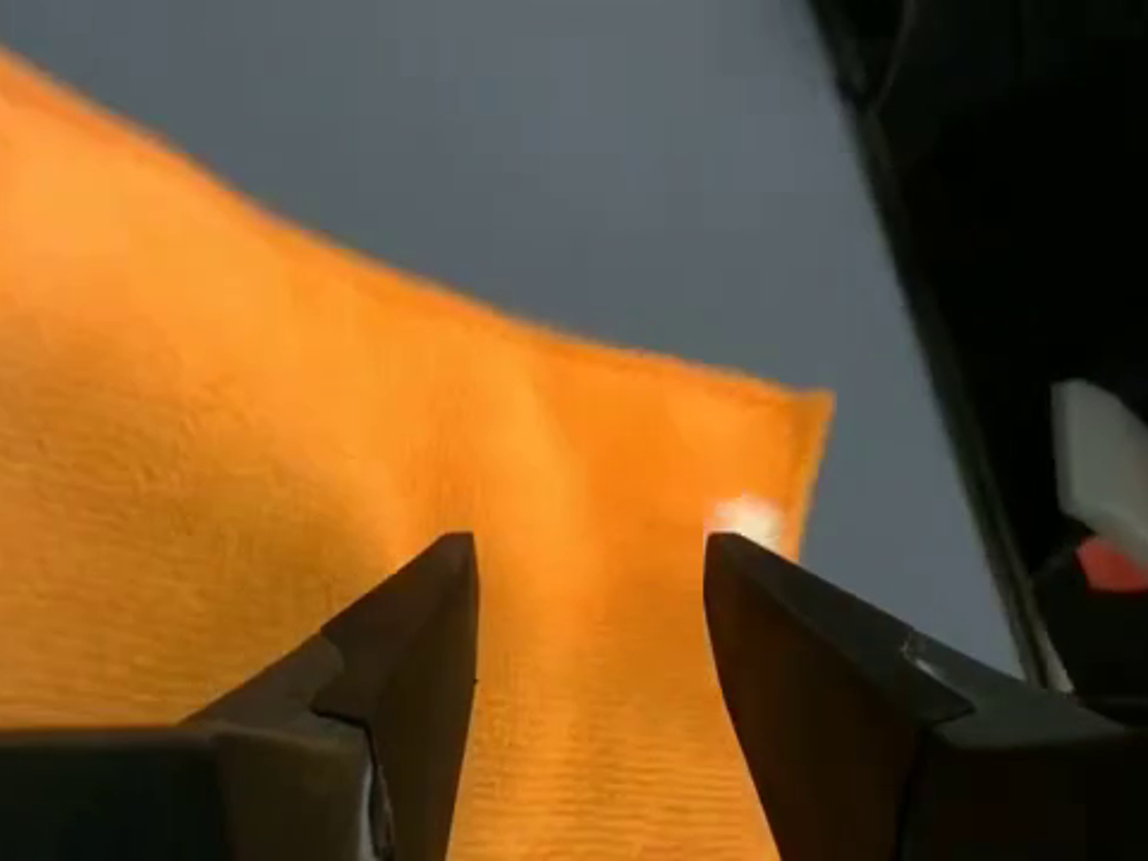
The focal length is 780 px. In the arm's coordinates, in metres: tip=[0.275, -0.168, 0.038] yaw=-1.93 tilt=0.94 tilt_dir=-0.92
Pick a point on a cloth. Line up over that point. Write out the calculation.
Cloth: at (125, 422)
Spot straight below the gripper: (462, 609)
Gap right in the picture ≈ -0.059 m
Gap up in the picture ≈ 0.020 m
Picture right, in the arm's axes = (cos(yaw), sin(yaw)) = (cos(-1.93), sin(-1.93)) = (-0.352, -0.936)
Picture up, in the arm's axes = (-sin(yaw), cos(yaw)) = (0.936, -0.352)
Move = gap right × picture right + gap up × picture up = -0.059 × (-0.352, -0.936) + 0.020 × (0.936, -0.352) = (0.039, 0.048) m
Goal = tip + move = (0.275, -0.168) + (0.039, 0.048) = (0.314, -0.120) m
Distance to move = √(0.039² + 0.048²) = 0.062 m
Lined up already (within 0.02 m)? 0.062 ≥ 0.02, so no
